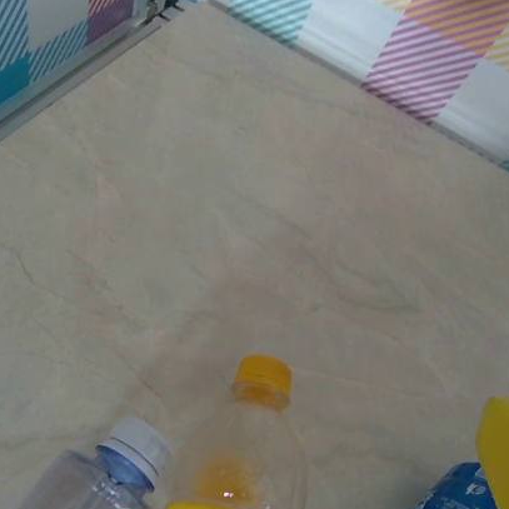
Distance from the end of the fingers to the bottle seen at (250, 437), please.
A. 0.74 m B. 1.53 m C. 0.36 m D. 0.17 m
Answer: D
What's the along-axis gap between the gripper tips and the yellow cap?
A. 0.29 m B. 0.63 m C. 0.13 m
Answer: C
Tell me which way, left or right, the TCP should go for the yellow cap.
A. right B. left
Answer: A
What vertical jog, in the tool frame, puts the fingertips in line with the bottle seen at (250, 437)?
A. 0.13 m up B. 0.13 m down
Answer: B
